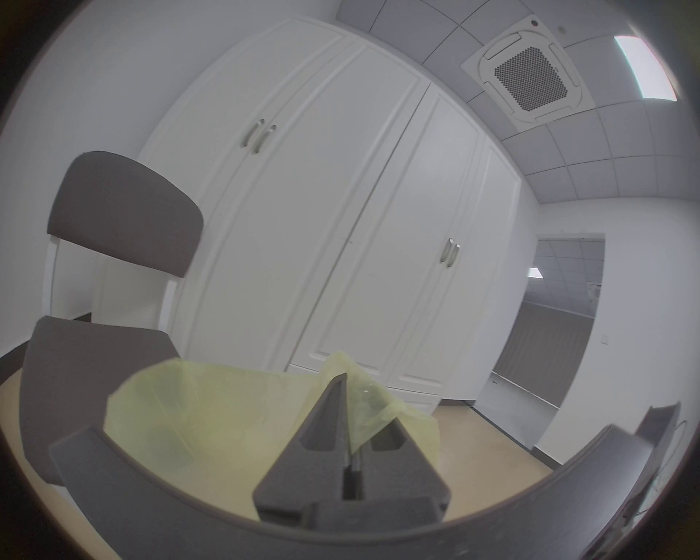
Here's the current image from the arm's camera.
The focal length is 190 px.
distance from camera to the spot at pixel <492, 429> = 54.1 inches
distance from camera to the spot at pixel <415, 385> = 30.0 inches
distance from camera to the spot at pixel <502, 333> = 73.0 inches
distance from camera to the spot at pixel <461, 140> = 26.0 inches
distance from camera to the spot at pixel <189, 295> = 18.1 inches
